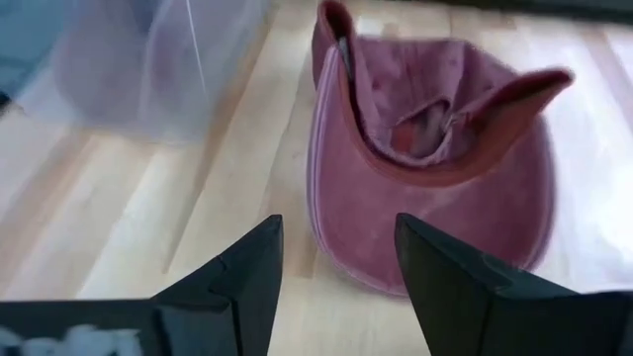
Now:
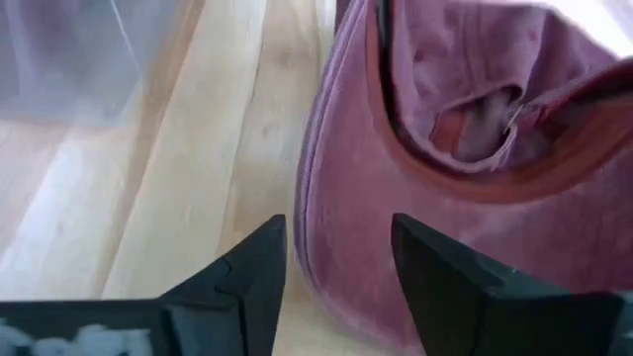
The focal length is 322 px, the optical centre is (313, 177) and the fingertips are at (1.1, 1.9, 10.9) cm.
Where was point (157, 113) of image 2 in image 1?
[218, 140]
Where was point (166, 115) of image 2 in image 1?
[224, 142]
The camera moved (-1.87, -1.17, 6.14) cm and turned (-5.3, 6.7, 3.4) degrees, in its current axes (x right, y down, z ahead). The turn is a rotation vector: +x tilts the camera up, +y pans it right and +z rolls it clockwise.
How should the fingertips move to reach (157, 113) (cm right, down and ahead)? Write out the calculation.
Same point in image 1: (218, 140)
Lens distortion: small
With the camera's turn undone = (218, 140) rotated by (5.3, -6.7, -3.4) degrees = (171, 114)
Parallax in x = 171 − 157 = 14 px
Pixels from centre = 171 − 313 = -142 px
Depth = (focal length × move right − pixels from centre × move ahead) / parallax = (322 × (-1.87) − (-142) × 6.14) / 14 = (-602.14 − (-871.88)) / 14 = 269.74 / 14 = 19.3 cm
Right of the camera = (x − centre x) × depth / focal length = (157 − 313) × 19.3 / 322 = -9.4 cm
Down from the camera = (y − centre y) × depth / focal length = (113 − 177) × 19.3 / 322 = -3.8 cm
Offset = (right, down, depth) − fingertips = (-9.4, -3.8, 19.3) − (1.1, 1.9, 10.9) = (-10.5, -5.7, 8.4) cm
Would closing now pinch that exact spot? no
